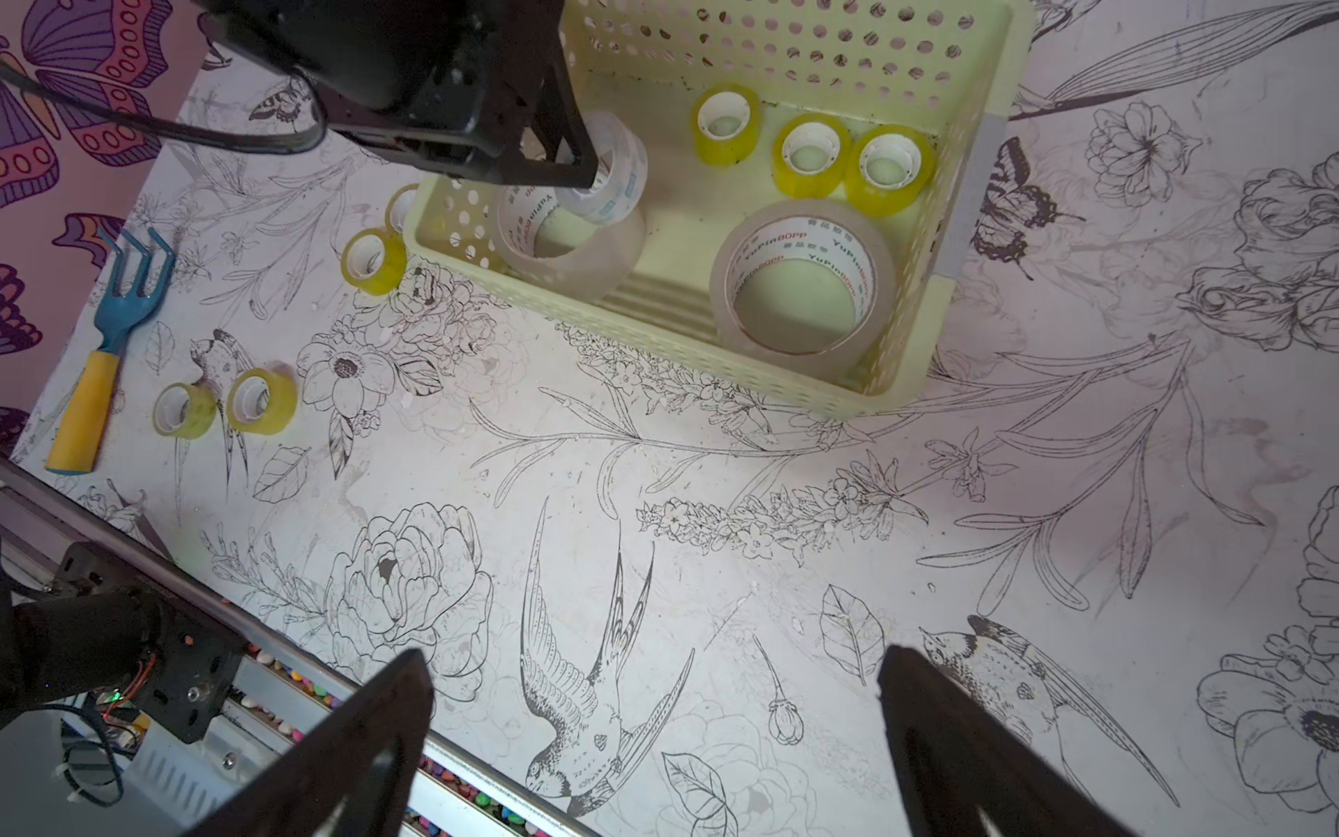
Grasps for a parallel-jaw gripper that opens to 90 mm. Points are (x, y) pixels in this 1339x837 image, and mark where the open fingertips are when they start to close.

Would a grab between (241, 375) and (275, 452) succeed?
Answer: Yes

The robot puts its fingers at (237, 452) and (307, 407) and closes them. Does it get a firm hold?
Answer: No

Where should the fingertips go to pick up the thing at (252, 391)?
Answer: [[253, 448], [280, 360]]

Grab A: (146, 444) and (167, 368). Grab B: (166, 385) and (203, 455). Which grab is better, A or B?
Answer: B

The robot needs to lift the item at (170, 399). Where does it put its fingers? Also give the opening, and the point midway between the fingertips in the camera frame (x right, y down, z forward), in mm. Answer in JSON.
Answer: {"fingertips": [[179, 451], [202, 374]], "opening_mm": 63, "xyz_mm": [-395, 1, 398]}

